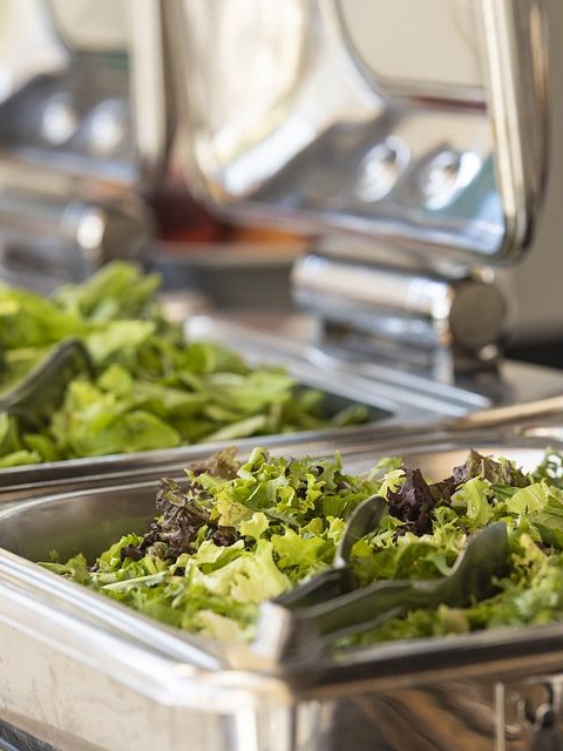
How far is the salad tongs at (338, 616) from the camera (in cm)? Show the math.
Endpoints: (253, 641), (509, 548)
True size ≈ 9.2 cm
Size in the image = √((509 - 253)² + (641 - 548)²) = 272 px
Focal length ≈ 3350 px
Depth = focal length × true size / size in the image = 3350 × 9.2 / 272 = 113.3 cm
